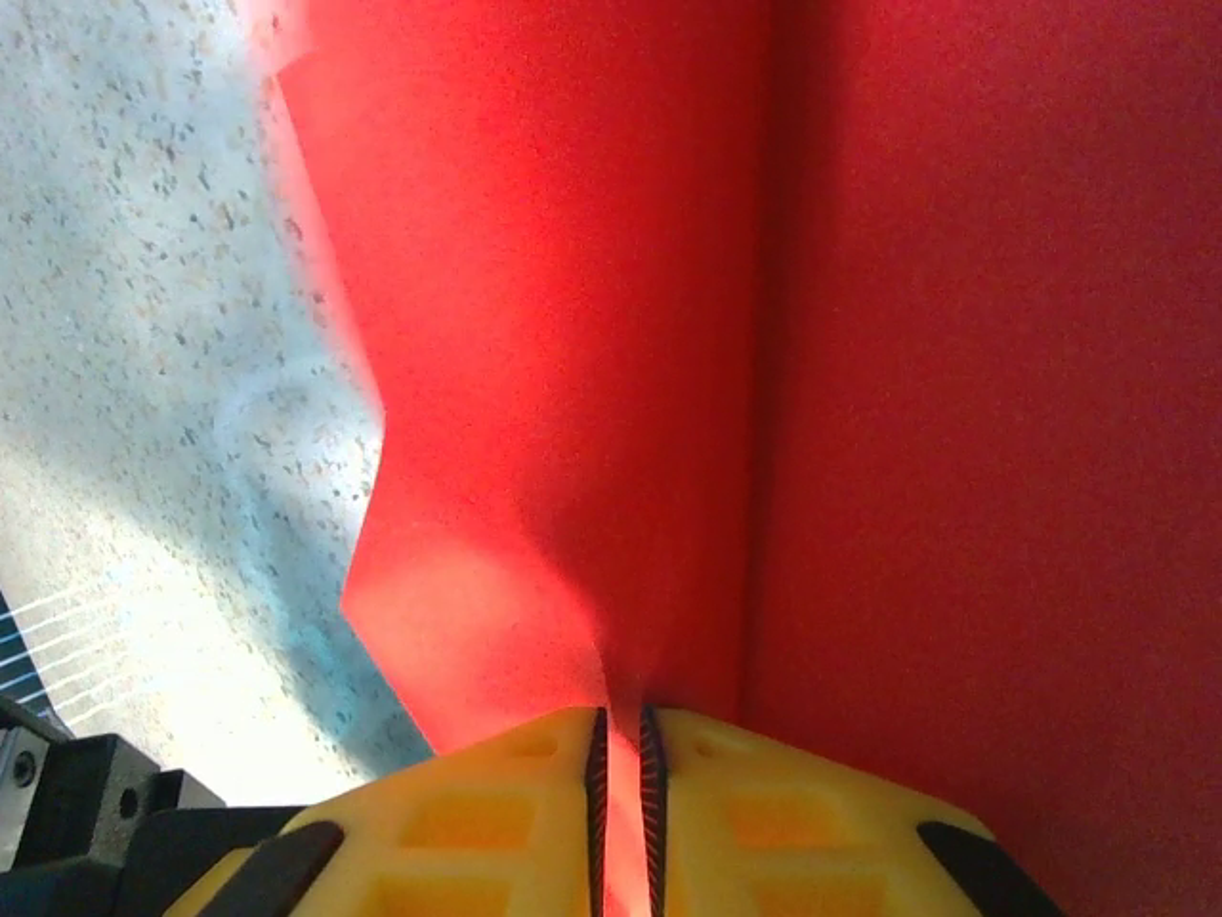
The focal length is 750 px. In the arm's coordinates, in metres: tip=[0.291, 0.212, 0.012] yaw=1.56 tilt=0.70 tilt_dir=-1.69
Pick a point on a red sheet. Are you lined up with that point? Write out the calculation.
Red sheet: at (846, 295)
Spot straight below the gripper: (625, 744)
Error right in the picture ≈ 0.022 m
Error up in the picture ≈ 0.057 m
Picture right, in the arm's axes = (cos(yaw), sin(yaw)) = (cos(1.56), sin(1.56)) = (0.011, 1.000)
Picture up, in the arm's axes = (-sin(yaw), cos(yaw)) = (-1.000, 0.011)
Move = error right * picture right + error up * picture up = 0.022 * (0.011, 1.000) + 0.057 * (-1.000, 0.011) = (-0.057, 0.023) m
Target = tip + move = (0.291, 0.212) + (-0.057, 0.023) = (0.234, 0.235) m
Distance to move = sqrt((-0.057)^2 + 0.023^2) = 0.061 m
Lined up (within 0.02 m)? 0.061 >= 0.02, so no
